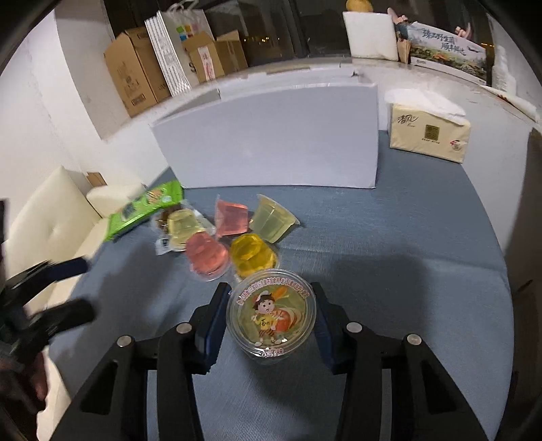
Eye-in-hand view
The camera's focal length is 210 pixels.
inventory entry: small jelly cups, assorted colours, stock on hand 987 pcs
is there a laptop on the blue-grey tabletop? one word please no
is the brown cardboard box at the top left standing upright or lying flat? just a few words standing upright
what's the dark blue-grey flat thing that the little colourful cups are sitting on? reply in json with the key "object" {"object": "table"}
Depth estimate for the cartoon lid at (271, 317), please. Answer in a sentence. In camera coordinates, the cartoon lid at (271, 317) has a depth of 98 mm.
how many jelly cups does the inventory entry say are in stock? the entry lists 987 pcs in stock.
